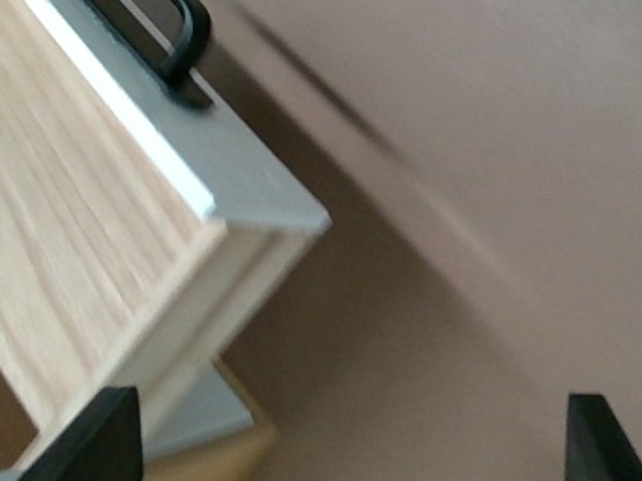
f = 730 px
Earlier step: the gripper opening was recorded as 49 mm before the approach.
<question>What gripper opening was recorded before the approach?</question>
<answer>The recorded gripper opening was 49 mm.</answer>
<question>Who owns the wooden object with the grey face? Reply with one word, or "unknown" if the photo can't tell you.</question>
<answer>Unknown</answer>
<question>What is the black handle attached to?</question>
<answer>The black handle is attached to the grey face of the wooden object.</answer>
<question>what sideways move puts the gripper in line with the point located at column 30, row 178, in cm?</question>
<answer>left 18.6</answer>
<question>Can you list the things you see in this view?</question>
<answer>I see a light wooden object with a grey face and a black handle, a plain pinkish-brown surface, and two dark gripper fingertips at the bottom.</answer>
